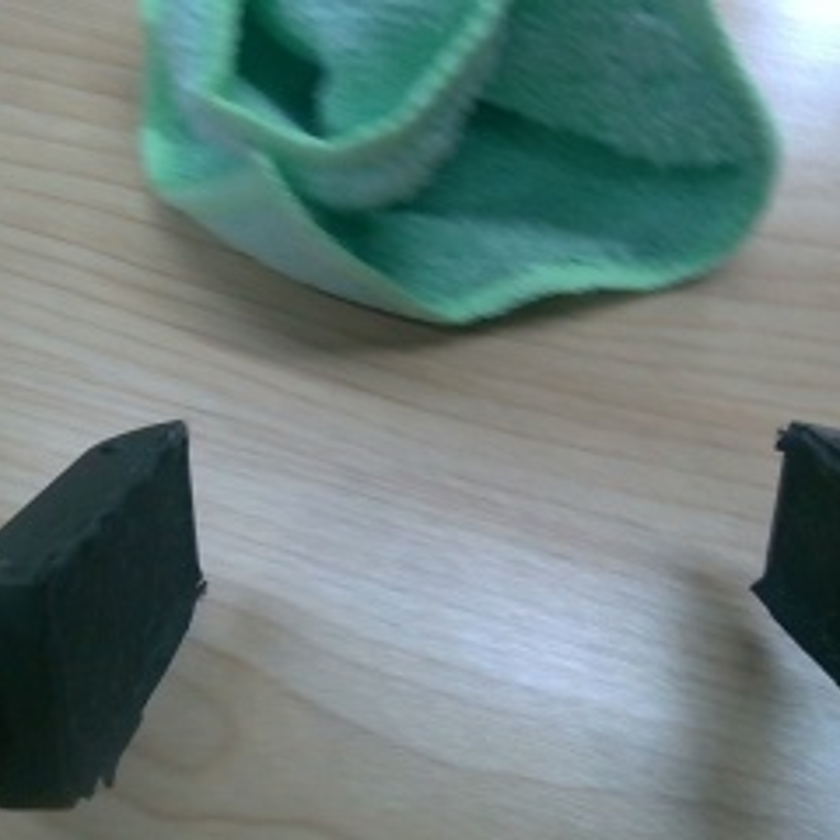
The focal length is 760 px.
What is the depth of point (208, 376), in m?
0.135
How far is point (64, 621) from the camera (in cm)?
6.2
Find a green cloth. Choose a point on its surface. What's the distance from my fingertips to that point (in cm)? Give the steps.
Where the fingertips would meet: at (475, 463), depth ≈ 11.2 cm
Green cloth: at (463, 159), depth ≈ 13.7 cm
Ahead = object depth - fingertip depth = 13.7 - 11.2 = 2.5 cm
Right of the fingertips ≈ 0.0 cm
Down from the fingertips ≈ -5.3 cm
Distance = √(ahead² + right² + down²) = √(2.5² + 0.0² + (-5.3)²) = 5.9 cm
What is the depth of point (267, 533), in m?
0.118
